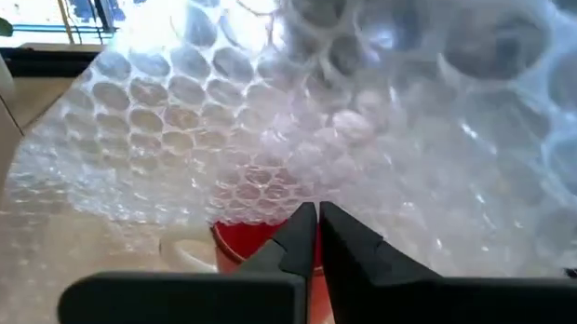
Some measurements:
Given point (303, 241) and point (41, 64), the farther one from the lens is point (41, 64).
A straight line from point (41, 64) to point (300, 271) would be 64.7 centimetres long.
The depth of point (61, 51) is 55.6 centimetres.
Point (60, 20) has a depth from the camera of 259.0 centimetres.
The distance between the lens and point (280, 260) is 6.5 centimetres.
